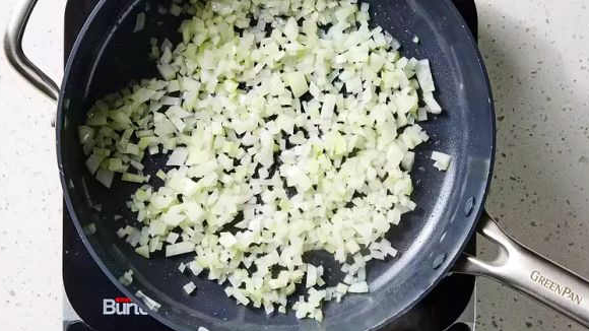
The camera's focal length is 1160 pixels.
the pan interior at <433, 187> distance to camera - 83 cm
